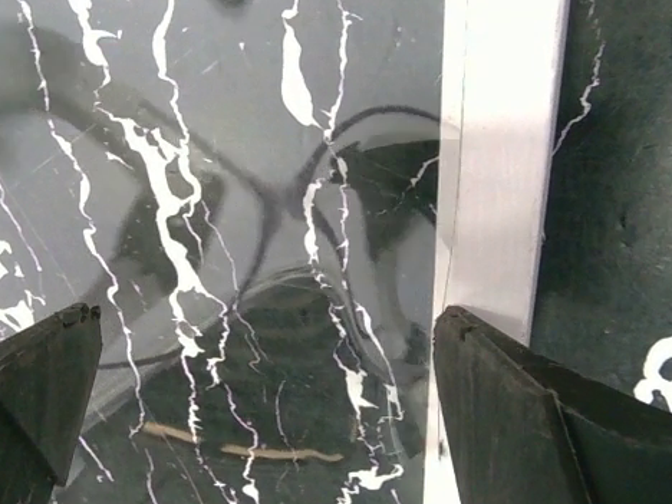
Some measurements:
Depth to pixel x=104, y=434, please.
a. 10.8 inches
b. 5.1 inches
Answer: a
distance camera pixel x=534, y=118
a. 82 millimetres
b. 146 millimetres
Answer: b
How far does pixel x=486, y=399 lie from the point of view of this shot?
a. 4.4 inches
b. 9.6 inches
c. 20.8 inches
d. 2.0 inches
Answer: a
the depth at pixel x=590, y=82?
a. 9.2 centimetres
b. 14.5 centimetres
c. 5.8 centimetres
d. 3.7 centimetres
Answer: b
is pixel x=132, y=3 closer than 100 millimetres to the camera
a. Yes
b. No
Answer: b
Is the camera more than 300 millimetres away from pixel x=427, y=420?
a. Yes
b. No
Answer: b
